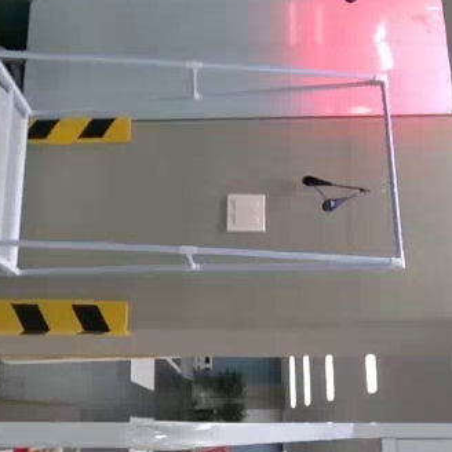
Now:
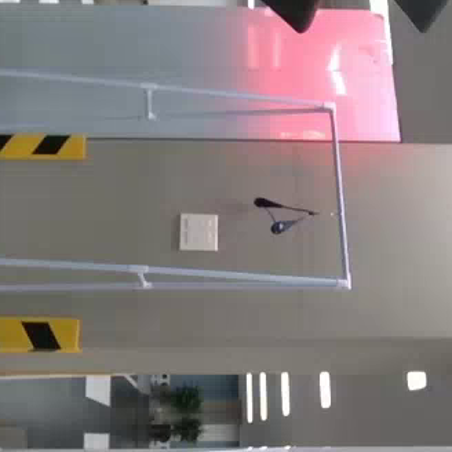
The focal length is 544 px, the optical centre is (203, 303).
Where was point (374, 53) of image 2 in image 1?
[427, 21]
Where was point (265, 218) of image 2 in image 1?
[314, 196]
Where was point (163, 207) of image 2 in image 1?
[209, 188]
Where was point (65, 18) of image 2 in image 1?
[107, 1]
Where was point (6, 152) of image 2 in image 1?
[53, 136]
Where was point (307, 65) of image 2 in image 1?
[356, 37]
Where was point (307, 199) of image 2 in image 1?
[358, 176]
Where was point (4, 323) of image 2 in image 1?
[55, 306]
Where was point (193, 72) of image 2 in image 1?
[238, 49]
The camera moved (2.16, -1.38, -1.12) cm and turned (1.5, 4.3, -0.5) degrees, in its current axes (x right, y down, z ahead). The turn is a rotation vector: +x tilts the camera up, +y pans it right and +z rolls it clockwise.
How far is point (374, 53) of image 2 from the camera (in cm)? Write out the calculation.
Same point in image 1: (427, 21)
Lens distortion: small
Corrected for the turn = (427, 21) rotated by (-1.5, -4.3, 0.5) degrees = (380, 48)
Disparity in x = 380 - 374 = 6 px, too small to triangulate
Depth by eye ~ 196.0 cm
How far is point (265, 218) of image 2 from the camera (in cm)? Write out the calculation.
Same point in image 1: (314, 196)
Lens distortion: small
Corrected for the turn = (314, 196) rotated by (-1.5, -4.3, 0.5) degrees = (272, 213)
Disparity in x = 272 - 265 = 7 px, too small to triangulate
Depth by eye ~ 173.4 cm
